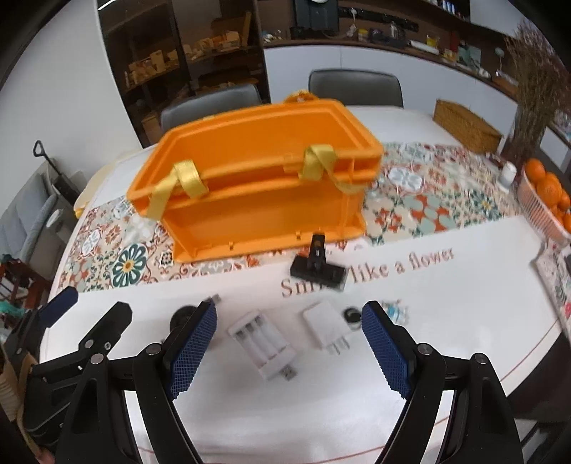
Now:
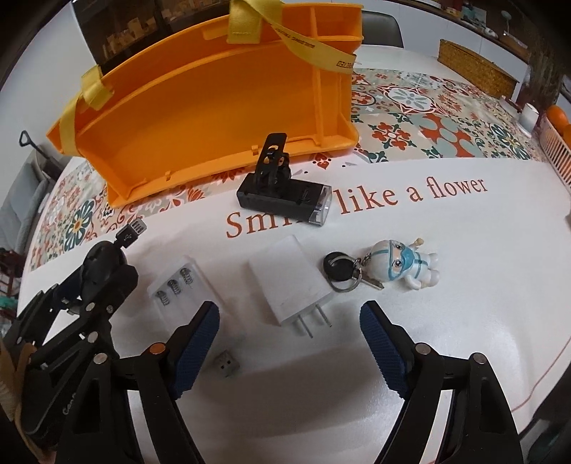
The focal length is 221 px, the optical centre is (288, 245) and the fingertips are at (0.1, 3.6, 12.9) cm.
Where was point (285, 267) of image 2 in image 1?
[325, 317]
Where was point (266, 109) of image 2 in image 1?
[310, 211]
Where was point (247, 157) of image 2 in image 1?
[292, 240]
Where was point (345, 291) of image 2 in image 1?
[357, 328]
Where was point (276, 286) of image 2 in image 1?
[320, 327]
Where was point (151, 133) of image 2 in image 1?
[226, 217]
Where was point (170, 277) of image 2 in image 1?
[247, 322]
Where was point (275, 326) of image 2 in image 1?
[318, 349]
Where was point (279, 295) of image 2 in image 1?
[322, 332]
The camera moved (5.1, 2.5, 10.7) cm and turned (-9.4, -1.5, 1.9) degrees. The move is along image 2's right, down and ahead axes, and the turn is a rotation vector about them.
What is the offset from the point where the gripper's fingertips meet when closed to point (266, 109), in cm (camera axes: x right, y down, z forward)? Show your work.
In image 1: (310, 211)
Lens distortion: too large to triangulate
Depth ≈ 15.6 cm
Right of the camera ≈ -1.8 cm
Down from the camera ≈ -11.3 cm
Offset = (right, down, depth) − fingertips = (-1.8, -11.3, 15.6) − (0.1, 3.6, 12.9) = (-1.9, -14.9, 2.7) cm
Between the fingers? no
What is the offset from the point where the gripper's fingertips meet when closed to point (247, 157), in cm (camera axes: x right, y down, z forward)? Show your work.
In image 1: (292, 240)
Lens distortion: too large to triangulate
Depth ≈ 18.9 cm
Right of the camera ≈ -3.8 cm
Down from the camera ≈ -8.1 cm
Offset = (right, down, depth) − fingertips = (-3.8, -8.1, 18.9) − (0.1, 3.6, 12.9) = (-3.9, -11.7, 6.0) cm
Between the fingers? no
